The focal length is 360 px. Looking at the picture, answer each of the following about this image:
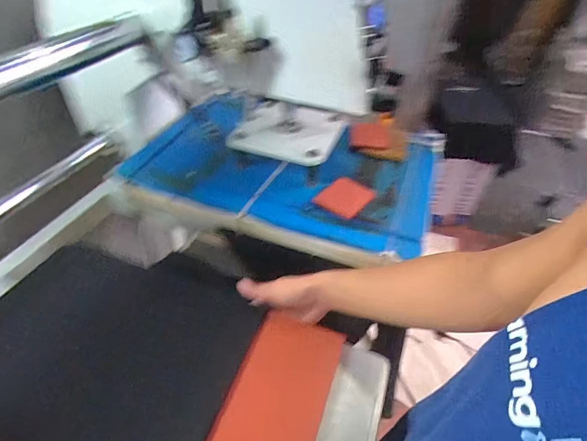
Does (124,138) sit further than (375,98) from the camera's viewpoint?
Yes

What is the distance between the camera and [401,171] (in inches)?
29.97

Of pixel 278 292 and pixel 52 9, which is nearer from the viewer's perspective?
pixel 278 292

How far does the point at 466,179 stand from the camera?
1808 mm

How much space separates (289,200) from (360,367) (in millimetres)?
308

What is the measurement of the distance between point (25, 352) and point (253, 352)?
34.1 cm

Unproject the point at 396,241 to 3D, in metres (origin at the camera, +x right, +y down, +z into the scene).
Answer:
(0.173, 0.035, 0.602)

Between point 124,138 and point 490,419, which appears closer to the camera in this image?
point 490,419

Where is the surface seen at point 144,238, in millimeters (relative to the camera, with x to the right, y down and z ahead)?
(-558, 68, 1336)

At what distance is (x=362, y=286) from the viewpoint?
49.7 cm

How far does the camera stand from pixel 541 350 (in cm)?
20.8

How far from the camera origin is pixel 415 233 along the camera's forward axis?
2.003 ft

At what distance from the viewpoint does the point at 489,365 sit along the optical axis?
253 millimetres

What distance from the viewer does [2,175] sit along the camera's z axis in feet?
4.380

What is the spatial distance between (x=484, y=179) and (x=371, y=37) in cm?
166.3

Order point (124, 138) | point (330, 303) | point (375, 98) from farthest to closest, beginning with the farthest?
point (124, 138), point (375, 98), point (330, 303)

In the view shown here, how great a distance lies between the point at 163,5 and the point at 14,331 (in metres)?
0.546

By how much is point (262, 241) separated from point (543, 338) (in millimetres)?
498

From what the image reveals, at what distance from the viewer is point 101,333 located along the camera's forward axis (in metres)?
0.560

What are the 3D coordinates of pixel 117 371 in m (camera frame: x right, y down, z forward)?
(-0.273, 0.235, 0.556)

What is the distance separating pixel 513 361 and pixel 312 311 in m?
0.341

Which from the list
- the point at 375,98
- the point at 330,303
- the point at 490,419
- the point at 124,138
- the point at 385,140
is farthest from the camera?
the point at 385,140

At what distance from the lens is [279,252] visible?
2.177 feet
